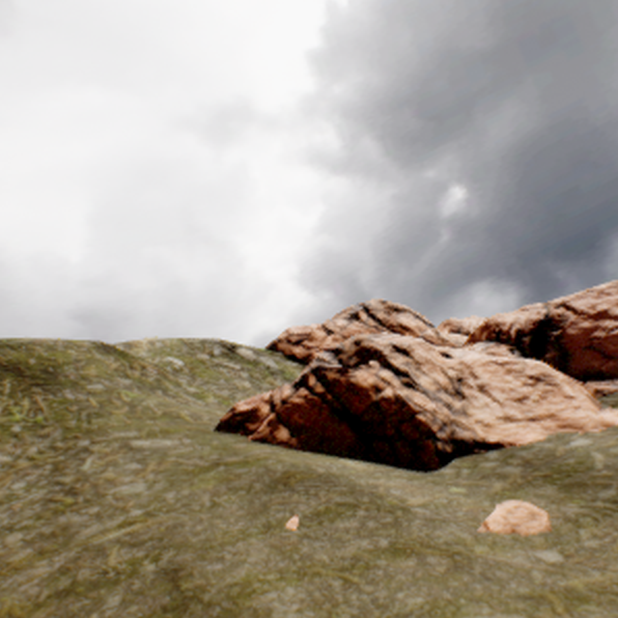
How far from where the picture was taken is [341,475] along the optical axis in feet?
82.5

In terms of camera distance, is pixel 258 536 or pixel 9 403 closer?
pixel 258 536

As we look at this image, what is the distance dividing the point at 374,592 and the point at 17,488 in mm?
18559

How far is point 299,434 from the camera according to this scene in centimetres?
3054

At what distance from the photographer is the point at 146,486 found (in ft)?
87.7

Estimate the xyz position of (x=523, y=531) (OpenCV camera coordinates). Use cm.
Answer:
(672, 690, 2028)

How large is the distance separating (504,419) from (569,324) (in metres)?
9.73

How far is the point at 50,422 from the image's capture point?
117 ft

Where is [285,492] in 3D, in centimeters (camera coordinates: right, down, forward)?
(-71, 649, 2390)

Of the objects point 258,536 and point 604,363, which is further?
point 604,363

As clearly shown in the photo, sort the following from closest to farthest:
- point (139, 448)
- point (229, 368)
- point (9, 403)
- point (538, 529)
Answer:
point (538, 529)
point (139, 448)
point (9, 403)
point (229, 368)

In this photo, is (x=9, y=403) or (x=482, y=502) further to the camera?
(x=9, y=403)

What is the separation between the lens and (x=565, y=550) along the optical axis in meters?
19.0

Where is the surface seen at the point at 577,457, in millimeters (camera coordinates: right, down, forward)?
(10376, 5704, 24833)

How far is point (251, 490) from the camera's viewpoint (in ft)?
80.5

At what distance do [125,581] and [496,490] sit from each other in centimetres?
1267

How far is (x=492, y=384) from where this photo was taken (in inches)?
1254

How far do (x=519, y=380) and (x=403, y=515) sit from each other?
12.9m

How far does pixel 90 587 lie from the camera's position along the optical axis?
773 inches

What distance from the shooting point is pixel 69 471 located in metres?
30.0

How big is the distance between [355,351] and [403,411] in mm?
5418

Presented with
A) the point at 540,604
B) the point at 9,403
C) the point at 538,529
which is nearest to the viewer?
the point at 540,604

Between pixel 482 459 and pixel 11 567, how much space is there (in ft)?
56.5
